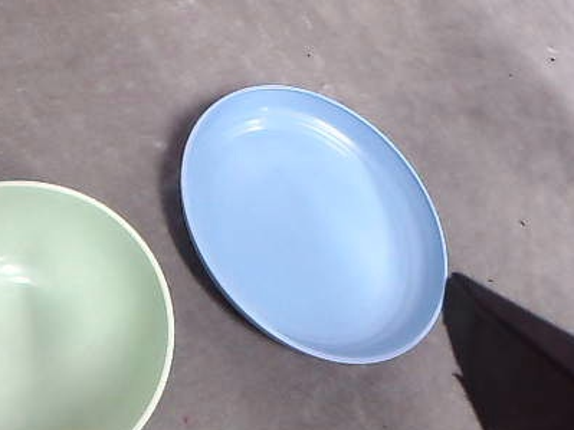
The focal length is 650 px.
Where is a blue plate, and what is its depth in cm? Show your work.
Pixel: (315, 225)
Opposite edges: (203, 114), (424, 335)
Size in the image = √((424 - 203)² + (335 - 114)²) = 313 px
Actual size ≈ 19.6 cm
Distance from the camera = focal length · actual size / size in the image = 650 · 19.6 / 313 = 40.7 cm
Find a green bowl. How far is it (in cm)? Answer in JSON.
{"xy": [62, 374], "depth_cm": 33.2}
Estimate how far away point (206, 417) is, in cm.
35.0
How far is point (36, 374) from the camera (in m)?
0.329
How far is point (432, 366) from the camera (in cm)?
42.7
